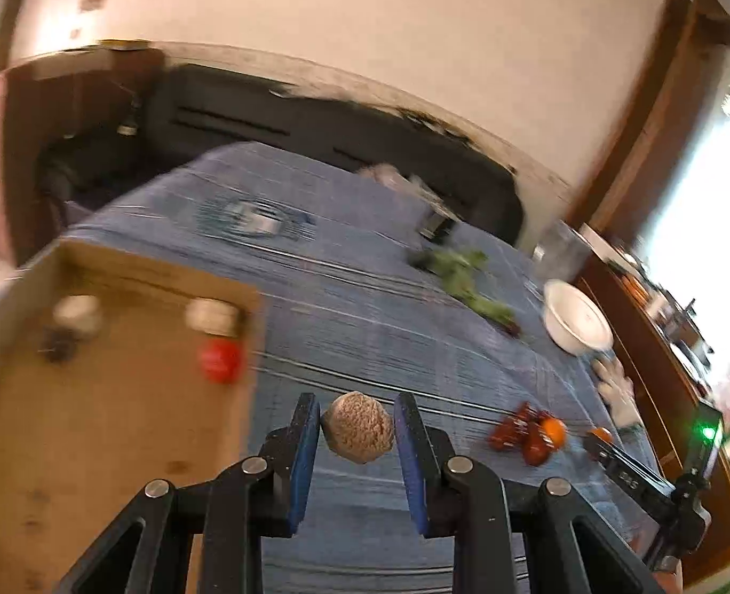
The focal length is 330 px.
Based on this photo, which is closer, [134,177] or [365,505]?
[365,505]

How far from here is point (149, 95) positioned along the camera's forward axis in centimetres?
110.4

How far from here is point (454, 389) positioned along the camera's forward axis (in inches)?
12.01

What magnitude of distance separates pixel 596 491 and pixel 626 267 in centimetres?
93.8

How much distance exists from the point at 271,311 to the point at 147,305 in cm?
11.4

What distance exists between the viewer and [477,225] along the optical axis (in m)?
1.350

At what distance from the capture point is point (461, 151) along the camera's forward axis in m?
1.287

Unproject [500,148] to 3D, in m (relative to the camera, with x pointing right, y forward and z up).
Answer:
(0.662, 1.396, 0.734)

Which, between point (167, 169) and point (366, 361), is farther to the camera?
point (167, 169)

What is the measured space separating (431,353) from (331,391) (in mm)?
125

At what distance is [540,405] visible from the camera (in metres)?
0.333

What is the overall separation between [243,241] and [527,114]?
1.569 meters

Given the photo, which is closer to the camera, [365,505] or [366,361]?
[365,505]

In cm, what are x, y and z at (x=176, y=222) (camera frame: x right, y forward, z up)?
(-21.9, 33.3, 9.0)

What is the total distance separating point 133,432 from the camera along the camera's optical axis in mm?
151

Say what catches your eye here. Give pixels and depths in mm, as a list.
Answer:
- red fruit [220, 360]: 202 mm
- open cardboard box [91, 437]: 133 mm
- blue checked cloth [359, 288]: 366 mm

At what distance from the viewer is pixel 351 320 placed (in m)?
0.322

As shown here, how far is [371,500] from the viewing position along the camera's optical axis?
0.190 meters
